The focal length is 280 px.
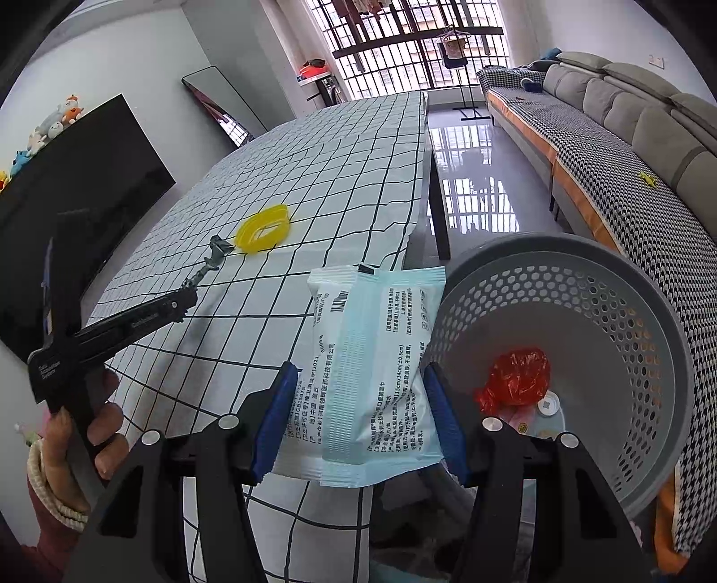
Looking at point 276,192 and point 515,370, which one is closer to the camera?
point 515,370

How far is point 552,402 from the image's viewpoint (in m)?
0.334

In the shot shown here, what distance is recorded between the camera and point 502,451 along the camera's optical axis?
0.203 feet

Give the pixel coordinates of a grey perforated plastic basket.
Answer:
(628,314)

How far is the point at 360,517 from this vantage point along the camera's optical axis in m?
0.112

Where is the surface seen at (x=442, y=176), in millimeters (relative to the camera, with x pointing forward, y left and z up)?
(1736, -581, 913)

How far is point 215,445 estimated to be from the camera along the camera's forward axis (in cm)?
6.3

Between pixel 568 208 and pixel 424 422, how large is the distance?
1.250 metres

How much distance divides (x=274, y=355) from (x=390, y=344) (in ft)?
0.389

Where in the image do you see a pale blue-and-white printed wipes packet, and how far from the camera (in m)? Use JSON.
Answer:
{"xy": [372, 359], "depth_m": 0.108}

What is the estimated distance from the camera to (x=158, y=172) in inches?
48.86

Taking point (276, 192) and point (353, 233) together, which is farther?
point (276, 192)

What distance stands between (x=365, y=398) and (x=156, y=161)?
76.59 inches

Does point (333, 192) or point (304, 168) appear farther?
point (304, 168)

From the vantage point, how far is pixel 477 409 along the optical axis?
0.083 metres

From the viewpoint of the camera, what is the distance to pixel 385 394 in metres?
0.099

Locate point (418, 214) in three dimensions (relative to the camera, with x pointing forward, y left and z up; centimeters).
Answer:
(24.8, -5.5, 8.7)

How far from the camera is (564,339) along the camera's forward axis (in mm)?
272

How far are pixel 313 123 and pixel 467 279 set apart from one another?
0.773m
